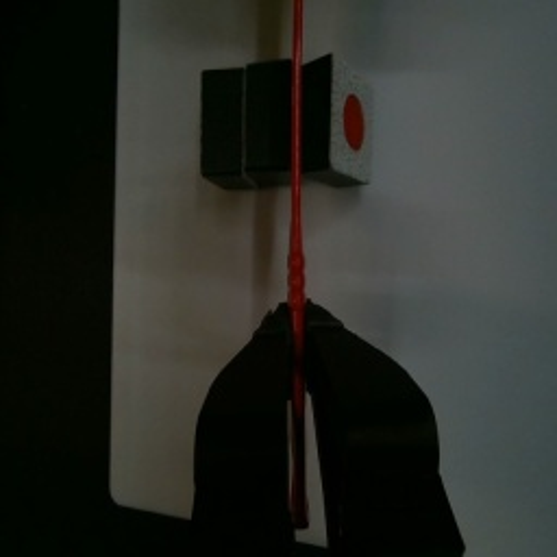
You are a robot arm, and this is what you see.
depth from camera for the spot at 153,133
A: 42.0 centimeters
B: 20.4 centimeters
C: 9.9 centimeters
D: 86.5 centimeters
B

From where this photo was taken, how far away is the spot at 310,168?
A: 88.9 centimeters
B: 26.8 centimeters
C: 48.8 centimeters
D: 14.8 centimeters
D

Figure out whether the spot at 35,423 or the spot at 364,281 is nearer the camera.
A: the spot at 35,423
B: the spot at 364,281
B

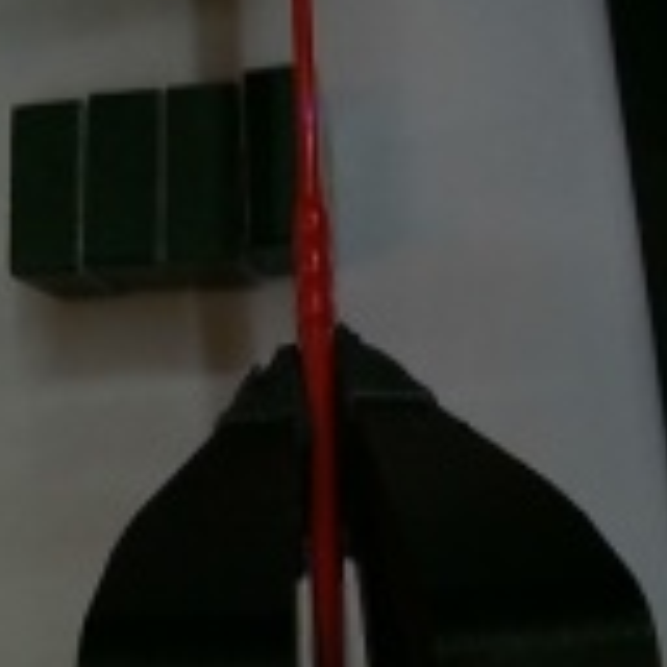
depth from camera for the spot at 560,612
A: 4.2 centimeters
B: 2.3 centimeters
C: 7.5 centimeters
C

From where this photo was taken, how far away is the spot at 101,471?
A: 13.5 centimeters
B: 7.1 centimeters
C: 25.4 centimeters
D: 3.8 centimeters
C

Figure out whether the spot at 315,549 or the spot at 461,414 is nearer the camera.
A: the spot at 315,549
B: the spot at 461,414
A

